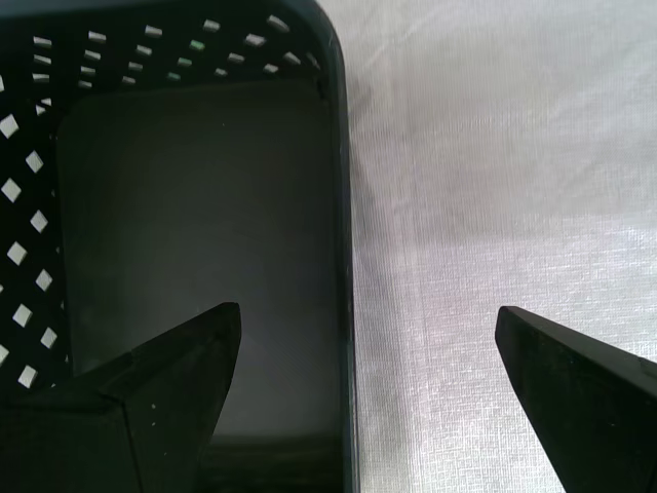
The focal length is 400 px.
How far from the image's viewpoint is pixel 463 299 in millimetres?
154

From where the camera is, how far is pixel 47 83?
0.482 ft

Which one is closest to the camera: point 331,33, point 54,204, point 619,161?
point 331,33

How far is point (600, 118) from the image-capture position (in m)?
0.144

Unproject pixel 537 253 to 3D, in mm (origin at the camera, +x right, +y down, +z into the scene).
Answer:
(76, 2, 149)

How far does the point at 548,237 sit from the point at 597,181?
27 millimetres

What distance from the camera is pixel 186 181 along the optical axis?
0.531ft

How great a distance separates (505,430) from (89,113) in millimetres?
212

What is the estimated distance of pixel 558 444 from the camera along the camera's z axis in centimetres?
8.2

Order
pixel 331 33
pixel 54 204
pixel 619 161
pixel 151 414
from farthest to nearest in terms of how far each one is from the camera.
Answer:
1. pixel 54 204
2. pixel 619 161
3. pixel 331 33
4. pixel 151 414

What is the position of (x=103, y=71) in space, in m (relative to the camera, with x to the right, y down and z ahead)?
(-0.084, -0.064, 0.142)

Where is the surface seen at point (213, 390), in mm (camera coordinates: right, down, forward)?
(-27, 32, 88)

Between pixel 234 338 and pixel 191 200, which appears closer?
pixel 234 338

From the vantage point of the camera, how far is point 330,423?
6.35 inches

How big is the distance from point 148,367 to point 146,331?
0.112 metres

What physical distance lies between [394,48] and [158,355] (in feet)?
0.441

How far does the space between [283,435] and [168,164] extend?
121 mm

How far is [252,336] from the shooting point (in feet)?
0.535

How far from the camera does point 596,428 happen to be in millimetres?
71

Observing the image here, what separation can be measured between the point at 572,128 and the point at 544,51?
0.098ft

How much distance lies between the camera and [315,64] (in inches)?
4.97

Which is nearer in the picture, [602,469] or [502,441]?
[602,469]
